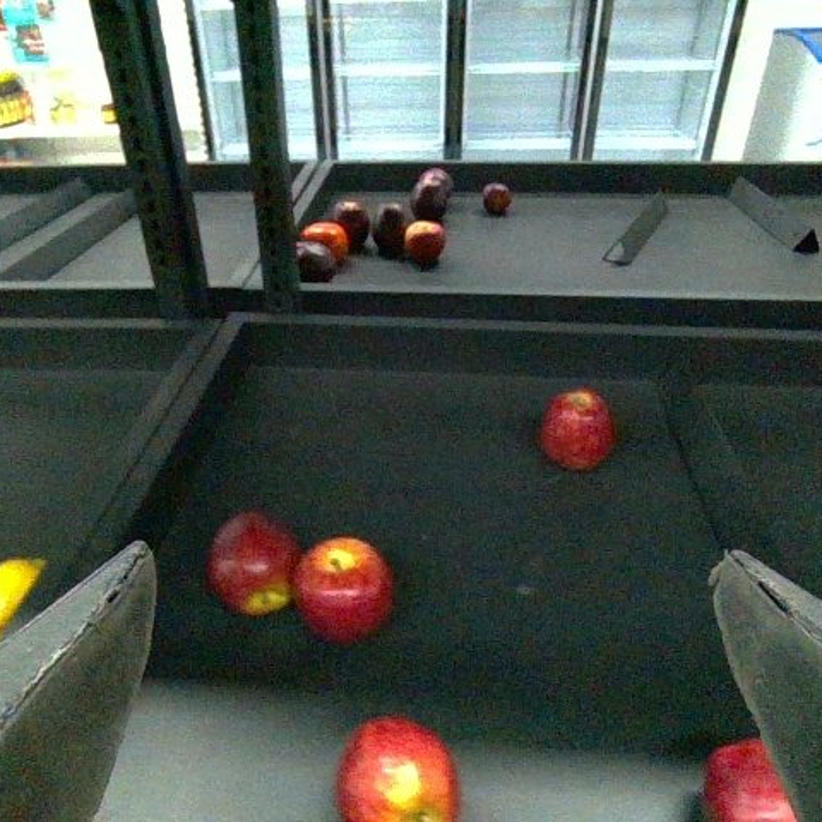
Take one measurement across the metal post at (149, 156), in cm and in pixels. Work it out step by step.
Real size ≈ 6.9 cm
Endpoints: (128, 161), (183, 150)
Size in pixels = √((183 − 128)² + (161 − 150)²) = 56 px
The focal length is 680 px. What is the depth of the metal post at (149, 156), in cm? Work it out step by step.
Distance = focal length × real size / size in pixels = 680 × 6.9 / 56 = 83.8 cm
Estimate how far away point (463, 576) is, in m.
0.646
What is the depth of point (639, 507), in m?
0.728
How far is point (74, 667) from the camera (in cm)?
7.7
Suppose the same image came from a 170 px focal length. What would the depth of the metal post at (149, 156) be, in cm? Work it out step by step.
Distance = focal length × real size / size in pixels = 170 × 6.9 / 56 = 20.9 cm
